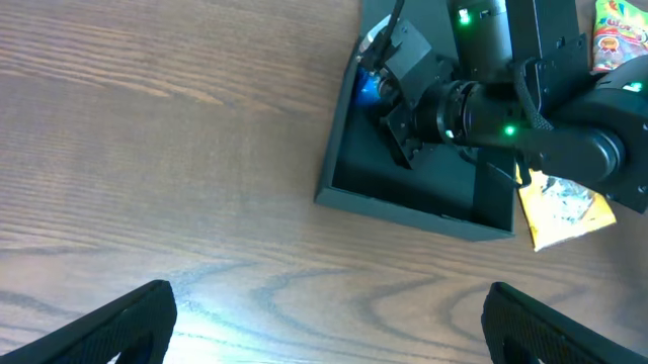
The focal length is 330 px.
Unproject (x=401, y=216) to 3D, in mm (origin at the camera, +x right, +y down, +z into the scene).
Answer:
(80, 37, 352)

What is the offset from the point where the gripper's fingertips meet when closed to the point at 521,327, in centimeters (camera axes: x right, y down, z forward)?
(4.7, 0.0, -1.9)

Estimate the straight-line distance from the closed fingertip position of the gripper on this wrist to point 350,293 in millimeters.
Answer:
286

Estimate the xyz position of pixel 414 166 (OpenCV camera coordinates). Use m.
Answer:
(0.088, -0.016, 0.328)

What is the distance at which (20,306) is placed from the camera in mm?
314

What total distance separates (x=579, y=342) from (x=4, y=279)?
17.61 inches

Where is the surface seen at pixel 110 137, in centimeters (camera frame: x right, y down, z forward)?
(-24.2, -5.1, 36.6)

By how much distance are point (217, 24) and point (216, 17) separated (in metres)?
0.011

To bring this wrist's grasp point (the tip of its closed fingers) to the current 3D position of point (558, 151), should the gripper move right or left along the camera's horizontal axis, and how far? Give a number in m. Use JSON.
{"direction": "right", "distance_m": 0.137}

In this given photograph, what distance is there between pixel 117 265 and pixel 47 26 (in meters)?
0.299

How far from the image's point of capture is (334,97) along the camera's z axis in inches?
16.62

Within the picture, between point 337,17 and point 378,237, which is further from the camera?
point 337,17

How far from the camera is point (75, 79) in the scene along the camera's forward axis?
375 millimetres

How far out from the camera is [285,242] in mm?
368

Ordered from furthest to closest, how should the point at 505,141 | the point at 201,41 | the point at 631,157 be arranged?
1. the point at 201,41
2. the point at 505,141
3. the point at 631,157

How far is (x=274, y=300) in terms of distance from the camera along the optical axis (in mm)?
351

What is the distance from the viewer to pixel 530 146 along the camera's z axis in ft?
0.674

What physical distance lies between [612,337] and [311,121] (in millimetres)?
456

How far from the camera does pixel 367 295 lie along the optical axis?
0.368 meters

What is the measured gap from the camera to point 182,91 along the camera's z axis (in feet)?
1.287

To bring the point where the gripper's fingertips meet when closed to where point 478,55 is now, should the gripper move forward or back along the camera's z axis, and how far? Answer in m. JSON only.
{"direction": "forward", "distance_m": 0.127}

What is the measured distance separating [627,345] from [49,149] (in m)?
0.713

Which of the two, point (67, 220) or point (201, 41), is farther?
point (201, 41)

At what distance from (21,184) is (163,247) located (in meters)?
0.160

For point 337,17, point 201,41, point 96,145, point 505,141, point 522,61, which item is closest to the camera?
point 522,61

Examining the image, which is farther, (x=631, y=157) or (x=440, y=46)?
(x=440, y=46)

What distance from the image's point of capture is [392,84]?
0.317 m
